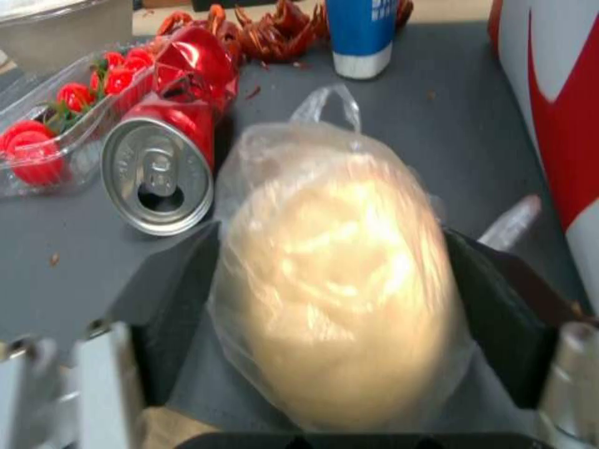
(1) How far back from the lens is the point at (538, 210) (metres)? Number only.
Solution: 0.15
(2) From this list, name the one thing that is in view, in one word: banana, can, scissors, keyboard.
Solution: Can
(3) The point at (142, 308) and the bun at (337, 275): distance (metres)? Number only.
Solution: 0.05
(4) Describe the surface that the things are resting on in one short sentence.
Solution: The things are mostly on a dark grey, flat surface.
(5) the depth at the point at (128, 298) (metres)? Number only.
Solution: 0.09
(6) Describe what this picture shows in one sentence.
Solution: A gripper is positioned around a round, pale tan item in a clear plastic bag, with a crushed red can, a clear container of red items, a blue cup and some red crayfish-like pieces behind it.
